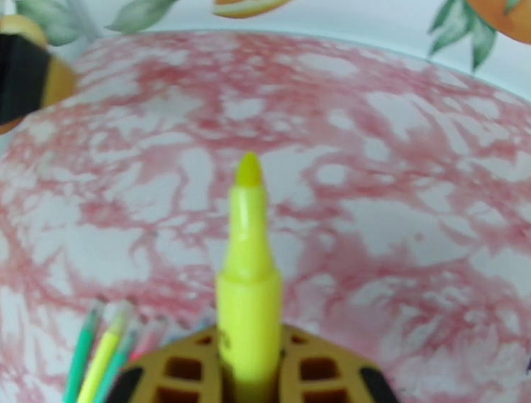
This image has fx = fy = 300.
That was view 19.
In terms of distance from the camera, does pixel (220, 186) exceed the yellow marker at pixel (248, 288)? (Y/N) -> Y.
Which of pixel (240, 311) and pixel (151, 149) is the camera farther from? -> Pixel (151, 149).
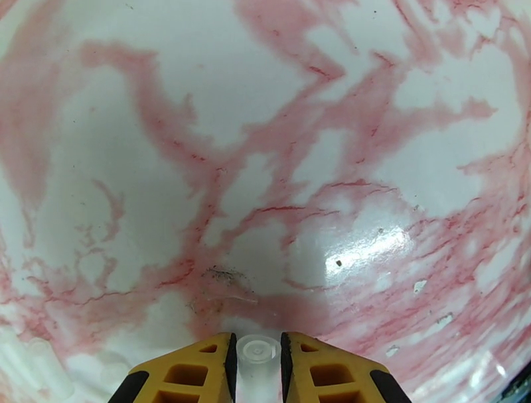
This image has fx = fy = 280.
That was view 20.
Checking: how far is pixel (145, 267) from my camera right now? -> 80 mm.
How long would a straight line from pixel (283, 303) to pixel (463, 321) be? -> 102 mm.
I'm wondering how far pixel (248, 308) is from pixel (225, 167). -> 46 mm.
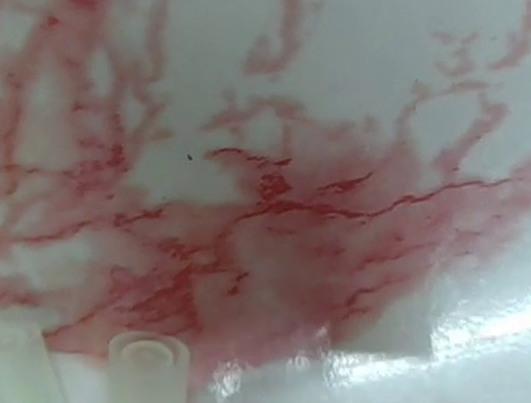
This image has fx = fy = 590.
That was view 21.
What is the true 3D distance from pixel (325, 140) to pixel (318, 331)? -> 36 mm.
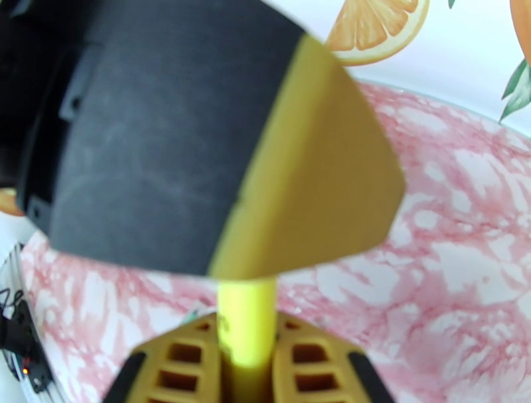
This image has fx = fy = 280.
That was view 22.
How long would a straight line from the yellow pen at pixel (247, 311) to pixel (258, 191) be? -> 38 mm.
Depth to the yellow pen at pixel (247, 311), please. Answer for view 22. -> 58 mm.
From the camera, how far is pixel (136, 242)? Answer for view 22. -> 34 mm.
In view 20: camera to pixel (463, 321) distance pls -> 105 mm.
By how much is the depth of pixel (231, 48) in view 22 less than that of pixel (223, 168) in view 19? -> 271 mm.
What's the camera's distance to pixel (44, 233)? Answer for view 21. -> 107 mm.
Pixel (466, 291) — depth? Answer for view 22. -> 190 mm.
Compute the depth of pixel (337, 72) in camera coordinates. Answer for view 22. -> 30 mm.
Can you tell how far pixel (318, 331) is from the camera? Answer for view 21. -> 108 mm.
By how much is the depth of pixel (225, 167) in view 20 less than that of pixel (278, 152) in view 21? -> 25 mm.
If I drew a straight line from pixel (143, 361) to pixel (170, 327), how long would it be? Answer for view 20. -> 27 mm.
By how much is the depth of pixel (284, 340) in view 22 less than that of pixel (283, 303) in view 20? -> 21 mm.
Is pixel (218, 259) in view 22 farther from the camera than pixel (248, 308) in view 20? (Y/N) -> N.
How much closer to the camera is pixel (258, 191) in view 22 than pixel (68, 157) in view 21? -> 70 mm.
